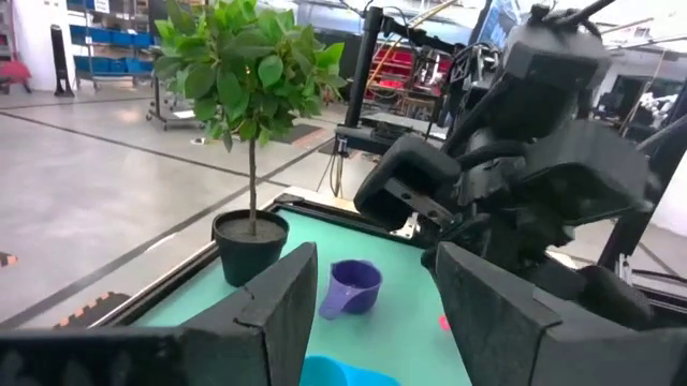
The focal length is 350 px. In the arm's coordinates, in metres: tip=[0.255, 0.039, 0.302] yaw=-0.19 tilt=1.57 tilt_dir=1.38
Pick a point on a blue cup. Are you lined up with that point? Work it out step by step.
Blue cup: at (327, 371)
Where the gripper would land if lowered straight down: below the image
Offset right in the image ≈ 0.013 m
Offset up in the image ≈ 0.214 m
Image right, in the arm's axes = (cos(yaw), sin(yaw)) = (cos(-0.19), sin(-0.19)) = (0.982, -0.189)
Image up, in the arm's axes = (-sin(yaw), cos(yaw)) = (0.189, 0.982)
Move = offset right × image right + offset up × image up = 0.013 × (0.982, -0.189) + 0.214 × (0.189, 0.982) = (0.053, 0.208) m
Goal = tip + move = (0.255, 0.039) + (0.053, 0.208) = (0.308, 0.247) m
Distance to move = √(0.053² + 0.208²) = 0.215 m
Lined up (within 0.02 m)? 0.215 ≥ 0.02, so no
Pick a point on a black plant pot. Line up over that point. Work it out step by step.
Black plant pot: at (249, 252)
Where the gripper would land if lowered straight down: below the image
Offset right in the image ≈ -0.122 m
Offset up in the image ≈ 0.365 m
Image right, in the arm's axes = (cos(yaw), sin(yaw)) = (cos(-0.19), sin(-0.19)) = (0.982, -0.189)
Image up, in the arm's axes = (-sin(yaw), cos(yaw)) = (0.189, 0.982)
Move = offset right × image right + offset up × image up = -0.122 × (0.982, -0.189) + 0.365 × (0.189, 0.982) = (-0.051, 0.381) m
Goal = tip + move = (0.255, 0.039) + (-0.051, 0.381) = (0.204, 0.420) m
Distance to move = √((-0.051)² + 0.381²) = 0.384 m
Lined up already (within 0.02 m)? 0.384 ≥ 0.02, so no
